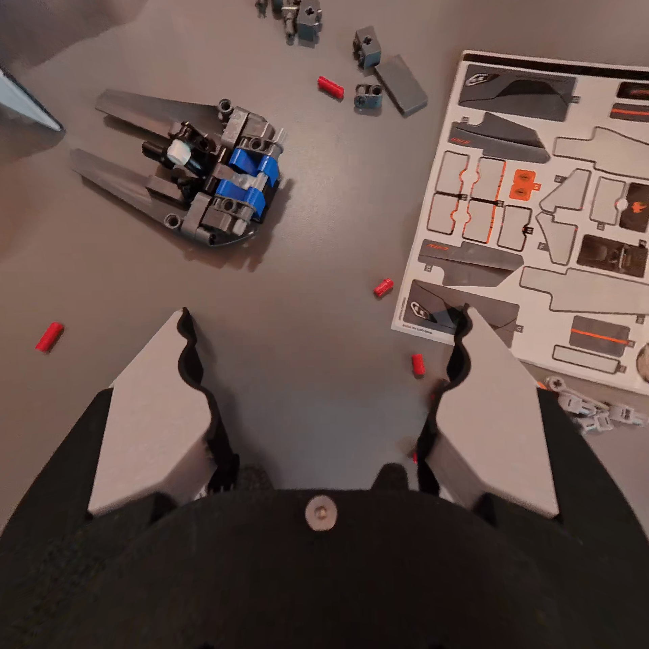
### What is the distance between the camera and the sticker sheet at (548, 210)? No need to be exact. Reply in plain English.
About 6 inches.

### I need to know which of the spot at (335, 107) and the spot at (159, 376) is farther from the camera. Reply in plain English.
I think the spot at (335, 107).

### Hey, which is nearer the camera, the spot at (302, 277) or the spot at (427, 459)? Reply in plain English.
Pretty sure it's the spot at (427, 459).

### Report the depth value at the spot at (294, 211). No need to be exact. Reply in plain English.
The depth is 6 inches.

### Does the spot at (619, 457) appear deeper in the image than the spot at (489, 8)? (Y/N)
N

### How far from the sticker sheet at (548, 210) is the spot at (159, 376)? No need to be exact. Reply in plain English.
roughly 8 inches

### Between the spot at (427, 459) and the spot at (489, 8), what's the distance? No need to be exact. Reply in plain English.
Roughly 10 inches in a straight line.

